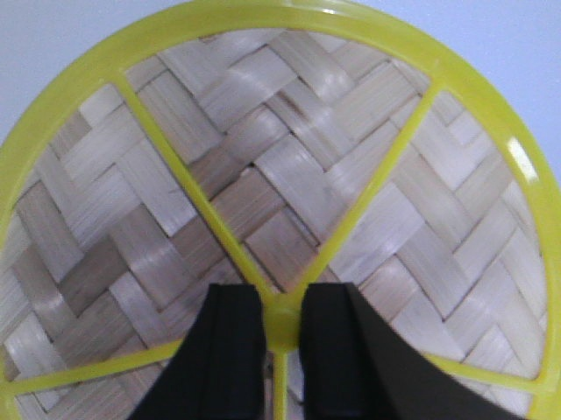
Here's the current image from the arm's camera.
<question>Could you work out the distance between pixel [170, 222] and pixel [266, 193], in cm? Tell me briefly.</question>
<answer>In the real scene, pixel [170, 222] and pixel [266, 193] are separated by 3.0 centimeters, point to point.</answer>
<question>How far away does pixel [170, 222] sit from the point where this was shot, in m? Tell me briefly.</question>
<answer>Pixel [170, 222] sits 0.129 meters from the camera.</answer>
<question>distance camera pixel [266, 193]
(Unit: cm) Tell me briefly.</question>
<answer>In this image, the depth of pixel [266, 193] is roughly 12.9 centimeters.</answer>
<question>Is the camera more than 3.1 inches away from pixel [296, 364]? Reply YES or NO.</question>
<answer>YES.</answer>
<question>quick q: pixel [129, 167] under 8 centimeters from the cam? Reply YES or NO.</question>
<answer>NO.</answer>
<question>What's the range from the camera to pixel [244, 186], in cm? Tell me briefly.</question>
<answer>In camera coordinates, pixel [244, 186] has a depth of 13.0 centimeters.</answer>
